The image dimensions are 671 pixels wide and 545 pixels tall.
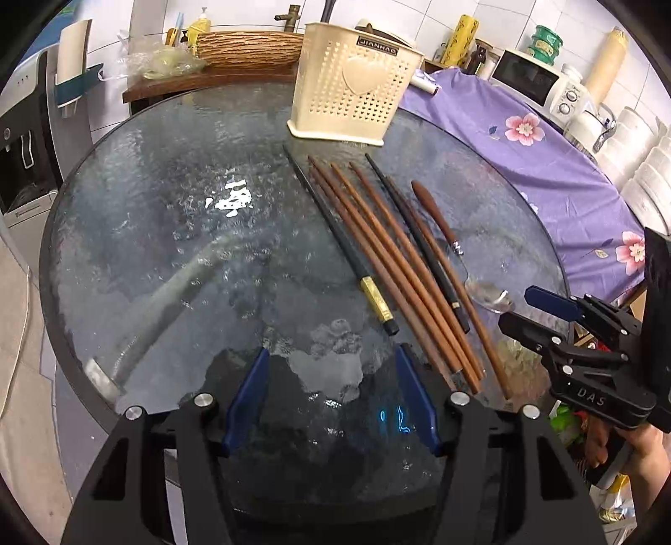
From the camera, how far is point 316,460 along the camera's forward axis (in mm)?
105

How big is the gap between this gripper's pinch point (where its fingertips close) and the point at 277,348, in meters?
0.032

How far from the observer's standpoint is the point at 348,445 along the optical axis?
0.114m

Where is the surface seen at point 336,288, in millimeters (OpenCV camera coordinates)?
(1, 4, 169)

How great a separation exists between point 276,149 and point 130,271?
0.207 metres

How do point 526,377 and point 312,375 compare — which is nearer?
point 312,375

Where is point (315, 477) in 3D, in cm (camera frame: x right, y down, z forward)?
(-0.9, 9.6, 10.0)

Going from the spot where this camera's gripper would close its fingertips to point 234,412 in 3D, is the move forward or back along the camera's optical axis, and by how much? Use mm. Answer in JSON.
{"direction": "back", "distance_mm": 62}

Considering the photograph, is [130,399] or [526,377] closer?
[130,399]

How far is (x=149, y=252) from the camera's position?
148 mm

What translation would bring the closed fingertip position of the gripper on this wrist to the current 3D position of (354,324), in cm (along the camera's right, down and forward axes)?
(1.2, -0.9, 2.6)

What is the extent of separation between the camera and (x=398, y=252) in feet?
0.634

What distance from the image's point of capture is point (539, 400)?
0.494 feet

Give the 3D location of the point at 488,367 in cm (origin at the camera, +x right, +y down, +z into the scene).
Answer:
(11.5, 6.3, 16.0)

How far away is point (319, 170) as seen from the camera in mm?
251

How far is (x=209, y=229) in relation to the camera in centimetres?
17.3

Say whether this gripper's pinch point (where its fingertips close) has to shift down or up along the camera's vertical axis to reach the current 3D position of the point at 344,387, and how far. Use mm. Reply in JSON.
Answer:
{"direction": "down", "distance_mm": 22}

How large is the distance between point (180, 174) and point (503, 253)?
0.364 m

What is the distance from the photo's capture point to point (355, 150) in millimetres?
305

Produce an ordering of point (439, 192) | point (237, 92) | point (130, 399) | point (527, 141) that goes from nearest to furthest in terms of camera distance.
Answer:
point (130, 399) < point (439, 192) < point (237, 92) < point (527, 141)

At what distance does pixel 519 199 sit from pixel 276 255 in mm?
511

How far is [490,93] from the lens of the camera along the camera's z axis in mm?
705

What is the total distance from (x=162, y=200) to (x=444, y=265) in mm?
251

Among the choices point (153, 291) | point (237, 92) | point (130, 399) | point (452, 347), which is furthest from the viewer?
point (237, 92)

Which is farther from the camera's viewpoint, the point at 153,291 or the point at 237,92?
the point at 237,92

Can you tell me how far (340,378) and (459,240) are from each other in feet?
0.632
